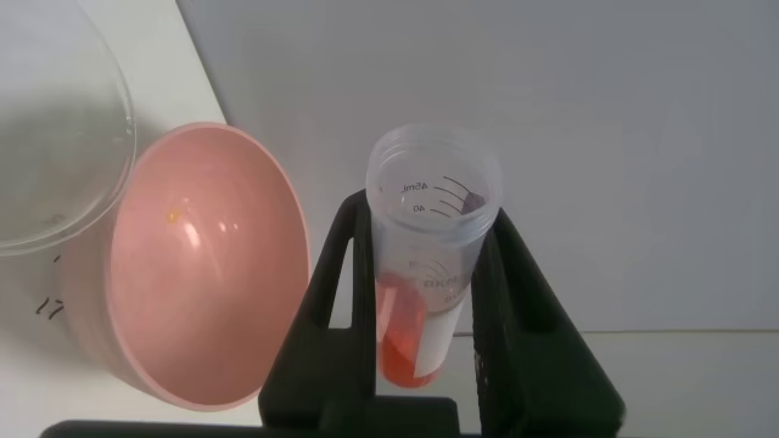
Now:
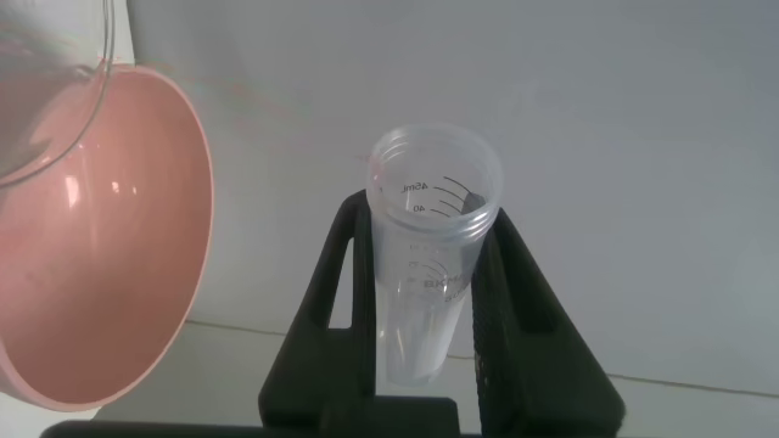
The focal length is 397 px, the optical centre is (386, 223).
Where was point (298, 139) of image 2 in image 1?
[368, 141]
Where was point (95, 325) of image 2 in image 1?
[232, 341]
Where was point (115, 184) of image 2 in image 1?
[221, 224]
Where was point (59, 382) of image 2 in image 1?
[204, 388]
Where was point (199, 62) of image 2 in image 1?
[268, 103]
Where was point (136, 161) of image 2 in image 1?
[233, 200]
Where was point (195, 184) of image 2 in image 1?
[284, 207]
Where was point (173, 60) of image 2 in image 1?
[249, 108]
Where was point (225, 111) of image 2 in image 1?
[301, 137]
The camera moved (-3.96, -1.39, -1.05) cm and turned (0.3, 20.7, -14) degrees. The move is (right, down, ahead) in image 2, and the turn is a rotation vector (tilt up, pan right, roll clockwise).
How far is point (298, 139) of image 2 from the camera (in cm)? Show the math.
Match in image 1: (368, 141)
Lens distortion: small
With the camera's turn undone = (368, 141) rotated by (-0.3, -20.7, 14) degrees = (240, 116)
Disparity in x = 240 − 298 = -58 px
Pixels from centre = 240 − 386 = -146 px
Depth = (focal length × move right − pixels from centre × move ahead) / disparity = (397 × (-3.96) − (-146) × (-1.05)) / (-58) = (-1572.12 − 153.3) / (-58) = -1725.42 / (-58) = 29.7 cm
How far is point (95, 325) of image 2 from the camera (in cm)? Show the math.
Match in image 1: (232, 341)
Lens distortion: small
With the camera's turn undone = (232, 341) rotated by (-0.3, -20.7, 14) degrees = (-4, 303)
Disparity in x = -4 − 95 = -99 px
Pixels from centre = -4 − 386 = -390 px
Depth = (focal length × move right − pixels from centre × move ahead) / disparity = (397 × (-3.96) − (-390) × (-1.05)) / (-99) = (-1572.12 − 409.5) / (-99) = -1981.62 / (-99) = 20.0 cm
